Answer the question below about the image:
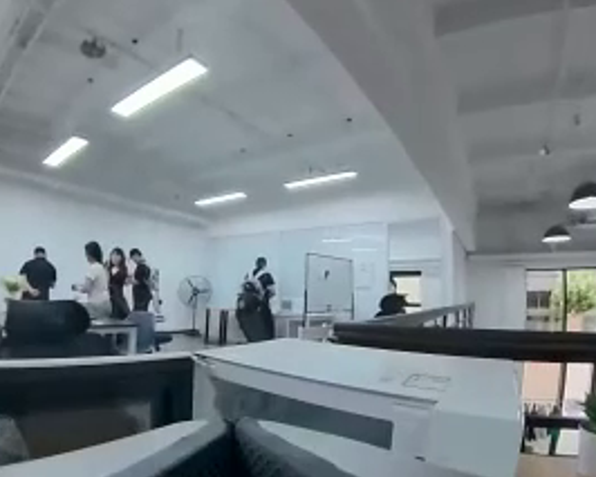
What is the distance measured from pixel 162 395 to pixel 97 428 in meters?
0.109

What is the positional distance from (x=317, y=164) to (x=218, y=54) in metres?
3.548

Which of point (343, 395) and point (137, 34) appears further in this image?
point (137, 34)

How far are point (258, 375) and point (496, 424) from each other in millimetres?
308

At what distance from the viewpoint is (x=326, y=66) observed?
4.294 metres

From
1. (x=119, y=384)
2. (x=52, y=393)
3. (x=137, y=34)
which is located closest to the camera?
(x=52, y=393)

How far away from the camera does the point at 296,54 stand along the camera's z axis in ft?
13.280

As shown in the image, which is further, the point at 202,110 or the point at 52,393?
the point at 202,110

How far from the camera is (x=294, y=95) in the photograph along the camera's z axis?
195.77 inches

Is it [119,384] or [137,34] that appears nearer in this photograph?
[119,384]

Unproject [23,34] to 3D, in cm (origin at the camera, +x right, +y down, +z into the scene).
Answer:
(-290.3, -233.8, 266.0)

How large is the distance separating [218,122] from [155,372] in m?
5.708

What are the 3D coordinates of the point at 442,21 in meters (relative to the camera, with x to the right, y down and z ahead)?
(1.685, -2.405, 3.421)

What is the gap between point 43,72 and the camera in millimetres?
3556

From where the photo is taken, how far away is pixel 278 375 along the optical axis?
0.452 metres

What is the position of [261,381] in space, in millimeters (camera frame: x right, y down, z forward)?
(-48, 205, 458)

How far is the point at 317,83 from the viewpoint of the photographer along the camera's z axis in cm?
468.8

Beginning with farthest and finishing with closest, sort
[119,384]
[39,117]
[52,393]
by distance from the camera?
1. [39,117]
2. [119,384]
3. [52,393]

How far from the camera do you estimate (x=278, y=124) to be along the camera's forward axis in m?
5.822

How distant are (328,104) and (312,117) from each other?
0.459 m

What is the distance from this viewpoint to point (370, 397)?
37.8cm

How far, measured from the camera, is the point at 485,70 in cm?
412.1

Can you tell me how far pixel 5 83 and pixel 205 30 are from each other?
2.842 m
